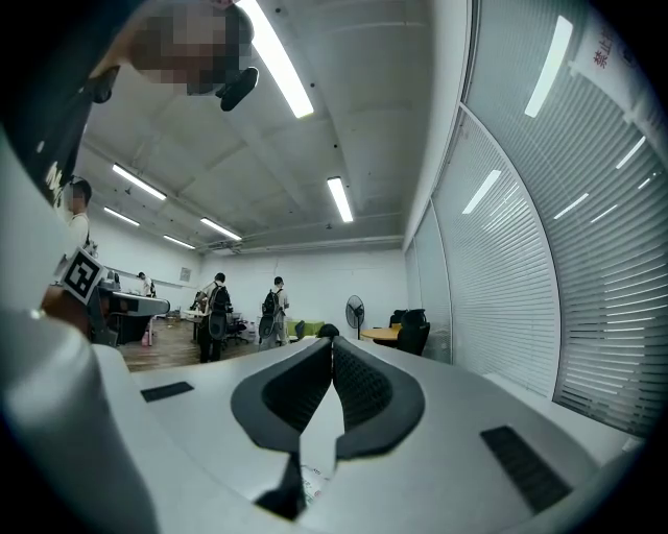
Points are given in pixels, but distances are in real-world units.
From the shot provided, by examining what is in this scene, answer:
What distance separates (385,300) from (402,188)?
2.669m

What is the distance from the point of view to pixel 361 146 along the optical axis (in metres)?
2.272

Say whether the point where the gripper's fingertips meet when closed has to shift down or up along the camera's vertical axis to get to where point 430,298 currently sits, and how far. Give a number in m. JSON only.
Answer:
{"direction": "down", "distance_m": 0.441}

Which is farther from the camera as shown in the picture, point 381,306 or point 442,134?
point 381,306

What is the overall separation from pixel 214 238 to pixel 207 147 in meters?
4.076

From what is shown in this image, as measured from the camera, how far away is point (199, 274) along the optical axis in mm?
5730

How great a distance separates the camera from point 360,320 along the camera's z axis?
141.02 inches

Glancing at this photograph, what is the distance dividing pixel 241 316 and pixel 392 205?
5691 millimetres

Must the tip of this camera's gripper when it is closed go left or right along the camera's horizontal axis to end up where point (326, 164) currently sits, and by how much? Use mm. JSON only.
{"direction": "left", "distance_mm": 143}

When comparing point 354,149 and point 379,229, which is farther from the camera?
point 379,229

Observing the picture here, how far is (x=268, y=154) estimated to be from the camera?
2461 millimetres

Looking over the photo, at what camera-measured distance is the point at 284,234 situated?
500.2cm

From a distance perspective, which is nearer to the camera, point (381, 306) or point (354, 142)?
point (354, 142)

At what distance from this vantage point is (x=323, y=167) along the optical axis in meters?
2.839

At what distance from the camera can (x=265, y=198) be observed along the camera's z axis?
3.712m

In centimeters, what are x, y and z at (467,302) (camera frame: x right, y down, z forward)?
(104.7, 32.2, 101.0)

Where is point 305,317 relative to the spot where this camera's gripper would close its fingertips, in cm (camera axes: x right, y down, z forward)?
(-78.7, 148.5, 410.1)

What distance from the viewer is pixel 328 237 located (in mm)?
4620

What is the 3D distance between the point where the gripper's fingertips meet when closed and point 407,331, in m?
1.433

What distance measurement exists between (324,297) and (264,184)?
126.05 inches

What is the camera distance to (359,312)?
11.818 ft

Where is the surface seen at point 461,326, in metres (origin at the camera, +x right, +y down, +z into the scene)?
(1.074, 0.546, 1.062)

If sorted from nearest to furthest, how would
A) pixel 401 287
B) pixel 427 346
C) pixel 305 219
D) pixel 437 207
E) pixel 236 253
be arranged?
pixel 437 207 < pixel 427 346 < pixel 401 287 < pixel 305 219 < pixel 236 253

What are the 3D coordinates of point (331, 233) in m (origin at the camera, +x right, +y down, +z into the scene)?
(-0.077, -0.859, 4.609)

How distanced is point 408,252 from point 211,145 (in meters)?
4.498

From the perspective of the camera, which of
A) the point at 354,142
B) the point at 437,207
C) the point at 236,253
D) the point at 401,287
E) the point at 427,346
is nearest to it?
the point at 437,207

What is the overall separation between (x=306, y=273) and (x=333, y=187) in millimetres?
2849
